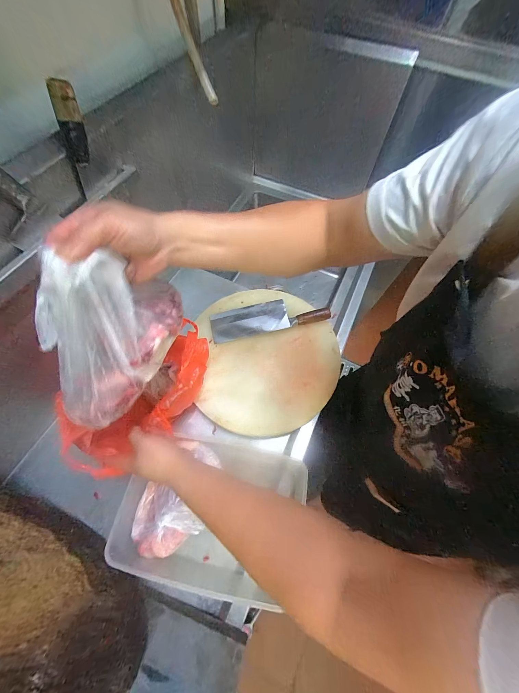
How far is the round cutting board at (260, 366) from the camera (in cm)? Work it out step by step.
Opposite edges: (268, 289), (268, 438)
True span ≈ 37.9 cm
Span in the image = 438 - 289 = 149 px
Focal length ≈ 250 px
Depth = focal length × true span / span in the image = 250 × 37.9 / 149 = 63.6 cm
